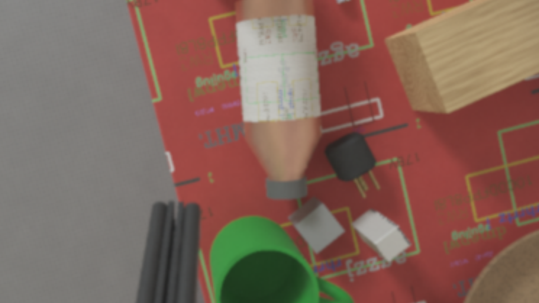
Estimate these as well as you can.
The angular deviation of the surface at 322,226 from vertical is 90 deg.
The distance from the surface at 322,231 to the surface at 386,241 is 0.047 m.
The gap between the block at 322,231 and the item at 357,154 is 0.022 m.
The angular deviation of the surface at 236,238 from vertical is 0 deg.
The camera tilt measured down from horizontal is 79 deg.
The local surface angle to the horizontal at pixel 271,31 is 15 deg.
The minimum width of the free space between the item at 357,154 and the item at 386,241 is 0.018 m.
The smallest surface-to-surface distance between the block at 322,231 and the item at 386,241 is 0.013 m.
